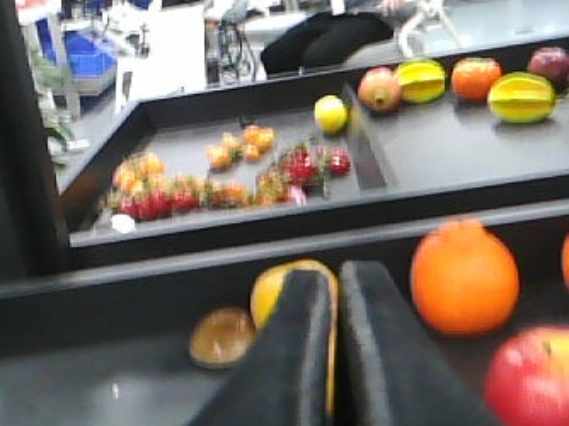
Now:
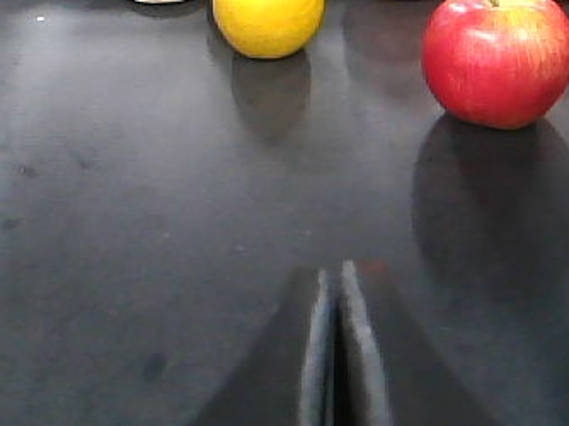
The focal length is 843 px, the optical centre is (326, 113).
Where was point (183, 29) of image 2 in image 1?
hidden
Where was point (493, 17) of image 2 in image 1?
[549, 366]
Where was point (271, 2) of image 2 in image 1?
hidden
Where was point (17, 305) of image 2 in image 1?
out of view
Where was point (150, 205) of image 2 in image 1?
out of view
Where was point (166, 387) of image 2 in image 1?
out of view
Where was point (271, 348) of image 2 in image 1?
on the gripper
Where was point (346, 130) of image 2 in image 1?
out of view
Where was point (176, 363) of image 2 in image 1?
out of view
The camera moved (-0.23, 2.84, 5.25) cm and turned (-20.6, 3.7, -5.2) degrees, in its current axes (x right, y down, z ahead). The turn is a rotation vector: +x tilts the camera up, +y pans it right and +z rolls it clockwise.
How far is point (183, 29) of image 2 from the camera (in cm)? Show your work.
Same point in image 1: hidden, so can't triangulate
Estimated depth ≈ 67.0 cm
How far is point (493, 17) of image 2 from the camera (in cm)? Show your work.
Same point in image 1: (549, 366)
Lens distortion: small
Corrected for the turn = (549, 366) rotated by (20.6, -3.7, 5.2) degrees = (474, 70)
Shift in y = 70 - 17 = 53 px
Pixels from centre = 70 - 113 = -43 px
Depth = (focal length · move down - pixels from centre · move ahead) / shift = (843 · 2.84 - (-43) · 5.25) / 53 = (2394.12 - (-225.75)) / 53 = 2619.87 / 53 = 49.4 cm
